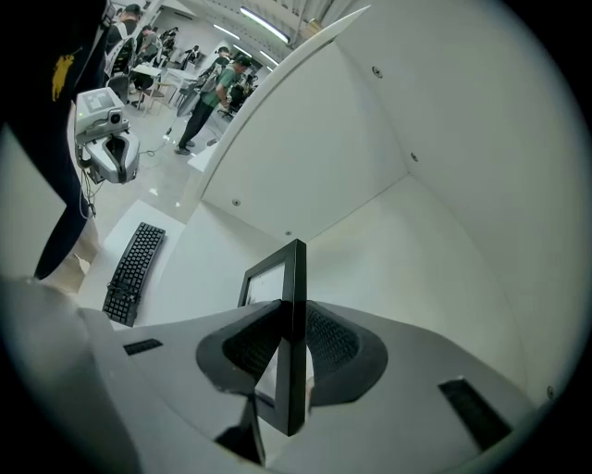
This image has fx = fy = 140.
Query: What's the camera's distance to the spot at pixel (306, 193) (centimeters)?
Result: 23 centimetres
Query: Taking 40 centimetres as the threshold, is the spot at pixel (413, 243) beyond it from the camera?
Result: no
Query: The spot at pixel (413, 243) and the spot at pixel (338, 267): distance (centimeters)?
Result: 14 centimetres
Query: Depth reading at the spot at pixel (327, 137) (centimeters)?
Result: 17 centimetres
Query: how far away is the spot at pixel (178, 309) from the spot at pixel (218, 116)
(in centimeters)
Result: 367 centimetres
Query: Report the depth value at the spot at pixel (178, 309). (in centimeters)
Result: 12 centimetres
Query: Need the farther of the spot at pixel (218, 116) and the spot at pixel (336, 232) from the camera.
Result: the spot at pixel (218, 116)
